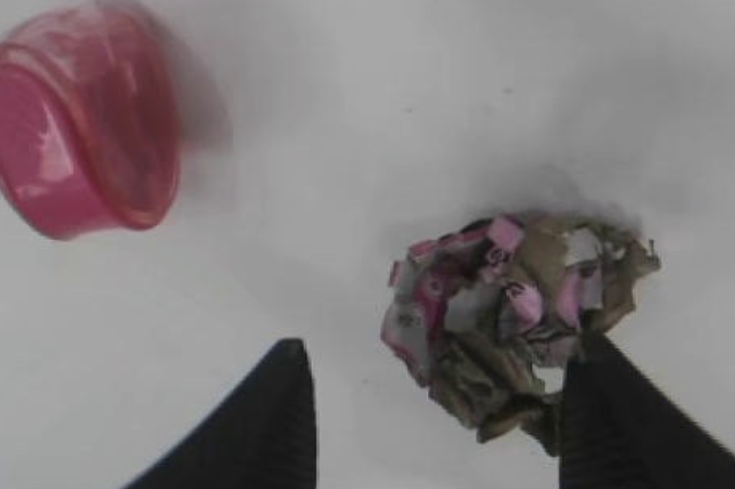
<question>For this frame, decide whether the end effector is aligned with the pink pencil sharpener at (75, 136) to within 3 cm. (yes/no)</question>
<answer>no</answer>
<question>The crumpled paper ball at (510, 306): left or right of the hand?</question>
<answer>right</answer>
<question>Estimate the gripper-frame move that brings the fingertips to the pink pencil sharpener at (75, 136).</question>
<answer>5.6 cm left / 3.0 cm up / 2.0 cm forward</answer>
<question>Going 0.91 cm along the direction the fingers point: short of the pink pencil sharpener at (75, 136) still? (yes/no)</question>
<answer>yes</answer>
